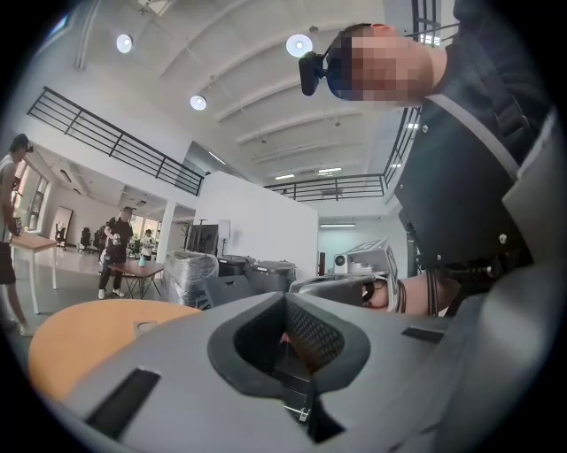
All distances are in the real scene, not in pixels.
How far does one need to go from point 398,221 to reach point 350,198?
2.757m

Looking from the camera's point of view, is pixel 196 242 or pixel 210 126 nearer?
pixel 196 242

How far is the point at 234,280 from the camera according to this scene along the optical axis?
4.692 feet

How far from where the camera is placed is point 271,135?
5678 millimetres

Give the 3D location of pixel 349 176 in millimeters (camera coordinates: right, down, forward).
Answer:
(2338, -1804, 4363)

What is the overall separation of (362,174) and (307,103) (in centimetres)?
348.4

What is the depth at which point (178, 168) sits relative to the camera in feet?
13.108

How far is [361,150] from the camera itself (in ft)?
18.970

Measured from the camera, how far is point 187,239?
3.612m

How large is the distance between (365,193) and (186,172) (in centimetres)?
684.1

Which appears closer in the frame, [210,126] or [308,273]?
[308,273]

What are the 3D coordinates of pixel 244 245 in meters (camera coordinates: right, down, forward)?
(-1.030, 0.500, 3.372)

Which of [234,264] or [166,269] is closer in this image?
[166,269]

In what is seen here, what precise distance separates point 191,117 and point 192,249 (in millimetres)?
5386

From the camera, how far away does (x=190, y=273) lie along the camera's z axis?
1.397 meters

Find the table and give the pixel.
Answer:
(80, 341)

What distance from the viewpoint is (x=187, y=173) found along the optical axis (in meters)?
4.412

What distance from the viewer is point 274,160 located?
7372 mm
